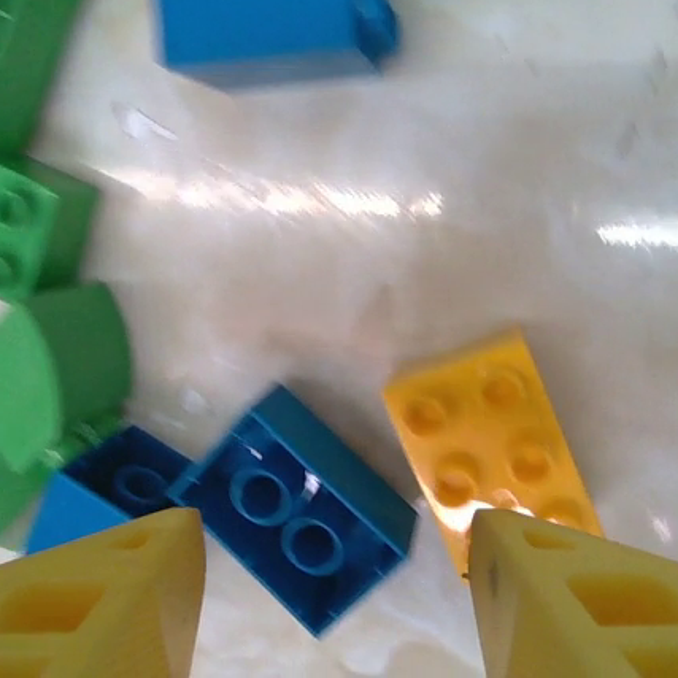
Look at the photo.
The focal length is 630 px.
(1) Trimming the image upward from its lower edge, which of the green brick seen at 0,224 or the orange-yellow block seen at 472,416 is the last to be trimmed off?
Solution: The green brick.
(2) If the camera had to dodge the orange-yellow block seen at 472,416, which way should it dodge, left or right?
Solution: Left.
(3) Suppose a straight sweep across the picture passes the green brick seen at 0,224 and then the orange-yellow block seen at 472,416. Does it end on the left or right side?
Solution: Right.
